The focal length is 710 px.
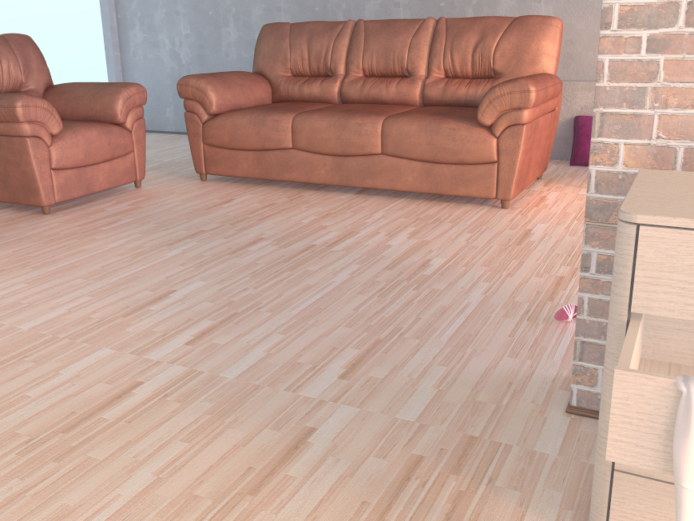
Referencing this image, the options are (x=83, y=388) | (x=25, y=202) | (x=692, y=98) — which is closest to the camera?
(x=692, y=98)

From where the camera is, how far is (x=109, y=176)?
402cm

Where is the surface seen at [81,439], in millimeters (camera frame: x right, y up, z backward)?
(-612, -412, -1639)

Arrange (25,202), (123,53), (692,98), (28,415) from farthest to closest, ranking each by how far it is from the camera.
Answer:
(123,53), (25,202), (28,415), (692,98)

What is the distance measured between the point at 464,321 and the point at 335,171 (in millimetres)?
1919

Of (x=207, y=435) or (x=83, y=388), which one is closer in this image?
(x=207, y=435)

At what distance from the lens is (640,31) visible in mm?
1418

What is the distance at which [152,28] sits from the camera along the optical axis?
6.39 m

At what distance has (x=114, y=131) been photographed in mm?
4000

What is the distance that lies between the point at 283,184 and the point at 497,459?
3019 mm

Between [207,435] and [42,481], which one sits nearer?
[42,481]

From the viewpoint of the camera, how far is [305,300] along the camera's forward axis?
2.46 metres

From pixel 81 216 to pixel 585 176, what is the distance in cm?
296

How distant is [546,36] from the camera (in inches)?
158

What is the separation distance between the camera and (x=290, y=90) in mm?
4633

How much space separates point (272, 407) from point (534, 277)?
1.28 m

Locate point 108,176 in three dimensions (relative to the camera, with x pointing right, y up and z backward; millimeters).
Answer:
(-1362, 481, -4014)

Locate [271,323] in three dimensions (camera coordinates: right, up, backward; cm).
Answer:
(-24, -20, -227)

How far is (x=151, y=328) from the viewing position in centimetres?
224

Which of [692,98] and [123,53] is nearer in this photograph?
[692,98]

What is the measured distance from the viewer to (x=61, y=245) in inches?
124

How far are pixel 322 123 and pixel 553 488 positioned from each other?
2.83 m

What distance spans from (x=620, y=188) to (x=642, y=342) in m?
0.39
